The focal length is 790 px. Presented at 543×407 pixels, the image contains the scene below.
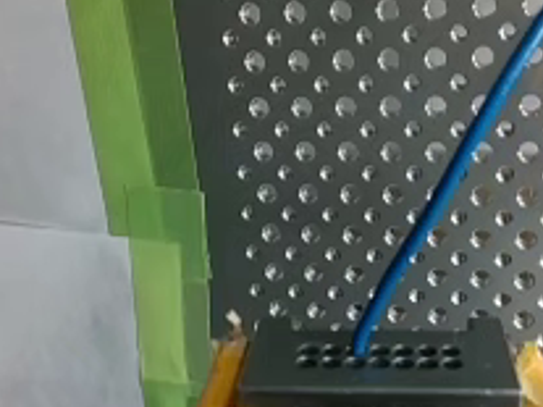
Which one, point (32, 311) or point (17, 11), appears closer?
point (17, 11)

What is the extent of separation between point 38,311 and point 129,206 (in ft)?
0.292

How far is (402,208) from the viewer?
35.6 cm

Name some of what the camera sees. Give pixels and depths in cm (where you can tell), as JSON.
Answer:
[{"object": "blue cable", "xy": [473, 143]}, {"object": "connector", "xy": [379, 376], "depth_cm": 11.3}]

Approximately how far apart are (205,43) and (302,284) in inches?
4.73

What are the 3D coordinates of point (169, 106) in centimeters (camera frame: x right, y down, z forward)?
(-4.6, -4.4, 37.5)

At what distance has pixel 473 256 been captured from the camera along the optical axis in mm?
353

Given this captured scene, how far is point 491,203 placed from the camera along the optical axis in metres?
0.343

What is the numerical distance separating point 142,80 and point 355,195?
0.110 metres

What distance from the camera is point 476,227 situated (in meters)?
0.349

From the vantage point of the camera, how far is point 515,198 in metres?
0.340

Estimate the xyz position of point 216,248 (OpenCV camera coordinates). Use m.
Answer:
(-0.027, 0.022, 0.391)

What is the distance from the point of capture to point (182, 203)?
38.9 cm

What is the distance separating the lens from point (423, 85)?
33.7 cm

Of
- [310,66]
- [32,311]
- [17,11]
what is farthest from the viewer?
[32,311]

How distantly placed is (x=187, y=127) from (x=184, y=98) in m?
0.013

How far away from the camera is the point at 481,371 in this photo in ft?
0.370

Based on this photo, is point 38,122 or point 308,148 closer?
point 308,148
